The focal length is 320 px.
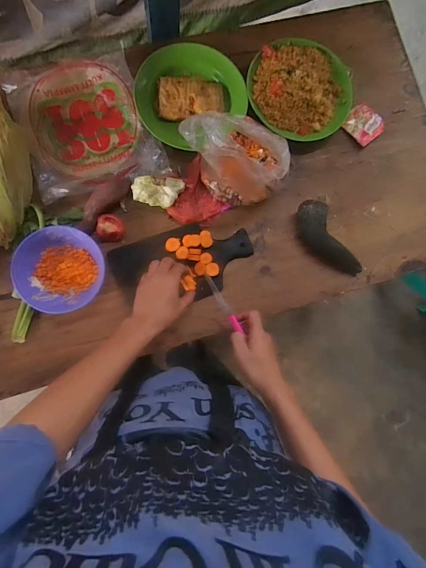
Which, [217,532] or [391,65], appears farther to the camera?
[391,65]

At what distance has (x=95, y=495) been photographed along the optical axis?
0.255 metres

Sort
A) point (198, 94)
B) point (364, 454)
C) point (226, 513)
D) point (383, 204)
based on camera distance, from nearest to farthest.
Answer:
point (226, 513)
point (198, 94)
point (383, 204)
point (364, 454)

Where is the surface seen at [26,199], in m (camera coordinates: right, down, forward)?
(-0.336, -0.153, 0.583)

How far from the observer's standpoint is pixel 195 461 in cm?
28.5

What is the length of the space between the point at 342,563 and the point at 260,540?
0.054m

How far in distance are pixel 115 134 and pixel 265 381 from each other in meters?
0.544

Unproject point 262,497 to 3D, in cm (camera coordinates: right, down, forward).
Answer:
(3.9, 16.6, 25.1)

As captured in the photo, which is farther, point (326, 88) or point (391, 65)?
point (391, 65)

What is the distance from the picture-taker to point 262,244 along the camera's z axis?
2.160 ft

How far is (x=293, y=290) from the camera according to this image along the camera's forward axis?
0.642 metres

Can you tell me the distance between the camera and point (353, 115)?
2.397 feet

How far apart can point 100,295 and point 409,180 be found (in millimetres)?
718

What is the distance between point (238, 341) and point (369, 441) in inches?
60.77

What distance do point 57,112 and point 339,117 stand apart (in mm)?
579

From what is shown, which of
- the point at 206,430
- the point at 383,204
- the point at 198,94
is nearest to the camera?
the point at 206,430

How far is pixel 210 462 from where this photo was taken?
11.09 inches

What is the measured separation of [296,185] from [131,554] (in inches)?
25.60

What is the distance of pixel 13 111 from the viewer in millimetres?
621

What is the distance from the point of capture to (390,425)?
5.302 ft

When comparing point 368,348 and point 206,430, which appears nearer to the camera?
point 206,430

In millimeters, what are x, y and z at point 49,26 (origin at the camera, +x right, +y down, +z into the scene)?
(-380, -599, 750)

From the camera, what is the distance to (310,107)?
670 millimetres
